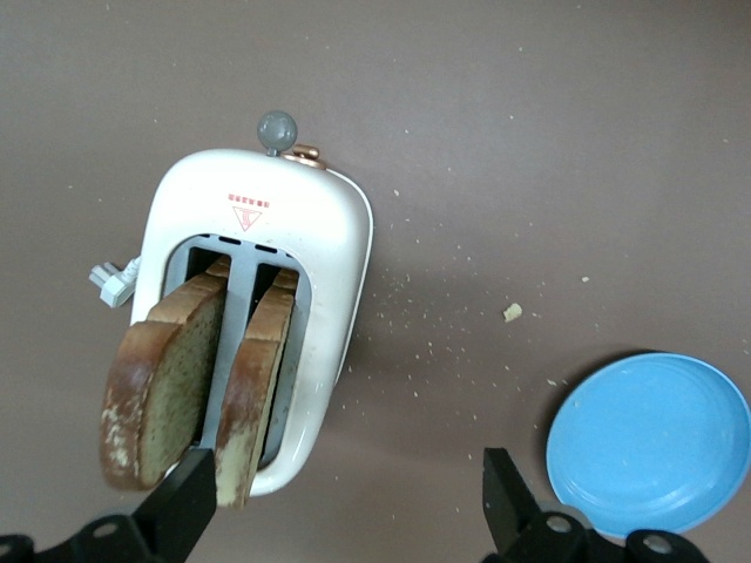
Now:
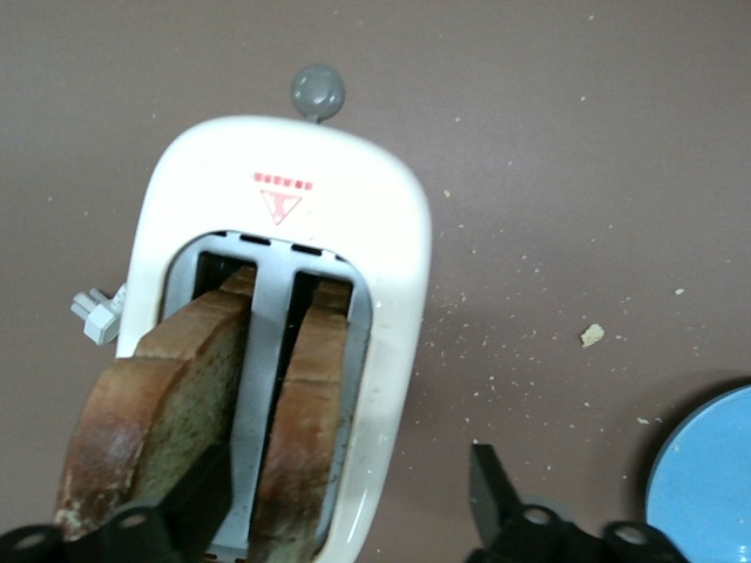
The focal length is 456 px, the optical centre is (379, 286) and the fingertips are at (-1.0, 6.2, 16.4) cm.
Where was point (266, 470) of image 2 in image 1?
[227, 392]
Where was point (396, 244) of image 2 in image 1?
[328, 246]
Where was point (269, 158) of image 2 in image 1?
[238, 184]
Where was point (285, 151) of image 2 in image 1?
[250, 179]
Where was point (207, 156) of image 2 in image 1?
[195, 181]
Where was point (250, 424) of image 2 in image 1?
[225, 369]
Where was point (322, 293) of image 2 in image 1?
[281, 277]
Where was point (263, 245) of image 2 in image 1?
[235, 244]
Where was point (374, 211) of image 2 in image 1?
[314, 223]
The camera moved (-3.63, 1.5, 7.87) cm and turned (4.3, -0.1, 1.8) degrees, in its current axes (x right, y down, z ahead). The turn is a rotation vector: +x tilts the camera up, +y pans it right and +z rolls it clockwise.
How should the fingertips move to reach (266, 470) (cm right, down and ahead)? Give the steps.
In image 1: (227, 392)
Lens distortion: small
With the camera's turn undone = (227, 392) rotated by (-4.3, 0.1, -1.8) degrees = (229, 434)
Shift in x = 229 - 266 = -37 px
Pixels from centre = 229 - 379 = -150 px
Depth = (focal length * move right - pixels from centre * move ahead) / shift = (456 * (-3.63) - (-150) * 7.87) / (-37) = (-1655.28 - (-1180.5)) / (-37) = -474.78 / (-37) = 12.8 cm
Right of the camera = (x - centre x) * depth / focal length = (266 - 379) * 12.8 / 456 = -3.2 cm
Down from the camera = (y - centre y) * depth / focal length = (470 - 286) * 12.8 / 456 = 5.2 cm
Offset = (right, down, depth) - fingertips = (-3.2, 5.2, 12.8) - (-1.0, 6.2, 16.4) = (-2.2, -1.0, -3.6) cm
Would closing now pinch that exact spot? maybe
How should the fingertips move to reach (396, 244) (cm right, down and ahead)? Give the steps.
In image 1: (328, 246)
Lens distortion: small
With the camera's turn undone = (328, 246) rotated by (-4.3, 0.1, -1.8) degrees = (328, 282)
Shift in x = 328 - 396 = -68 px
Pixels from centre = 328 - 379 = -51 px
Depth = (focal length * move right - pixels from centre * move ahead) / shift = (456 * (-3.63) - (-51) * 7.87) / (-68) = (-1655.28 - (-401.37)) / (-68) = -1253.91 / (-68) = 18.4 cm
Right of the camera = (x - centre x) * depth / focal length = (396 - 379) * 18.4 / 456 = 0.7 cm
Down from the camera = (y - centre y) * depth / focal length = (244 - 286) * 18.4 / 456 = -1.7 cm
Offset = (right, down, depth) - fingertips = (0.7, -1.7, 18.4) - (-1.0, 6.2, 16.4) = (1.7, -7.9, 2.0) cm
Would closing now pinch that exact spot? no
